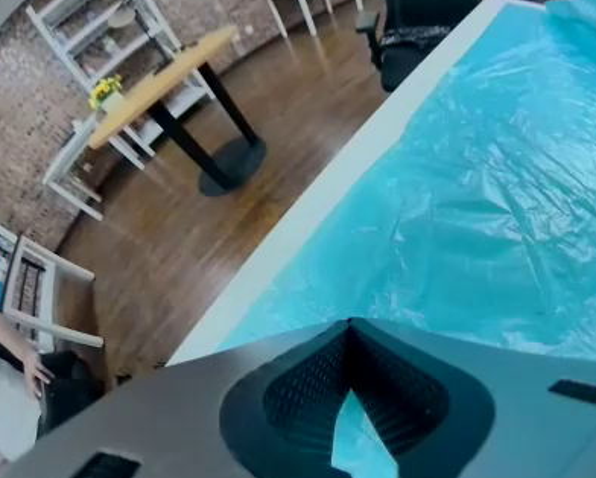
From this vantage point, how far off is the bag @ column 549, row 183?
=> 9 cm.
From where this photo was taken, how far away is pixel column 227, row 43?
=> 81 cm.
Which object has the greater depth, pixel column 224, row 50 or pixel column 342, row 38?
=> Pixel column 224, row 50.
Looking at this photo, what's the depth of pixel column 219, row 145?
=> 182 cm.
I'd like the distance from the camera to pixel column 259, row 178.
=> 142 cm.
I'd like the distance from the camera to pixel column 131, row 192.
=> 217 cm.
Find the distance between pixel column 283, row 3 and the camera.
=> 249 cm.
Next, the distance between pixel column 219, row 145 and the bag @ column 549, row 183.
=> 206 cm.
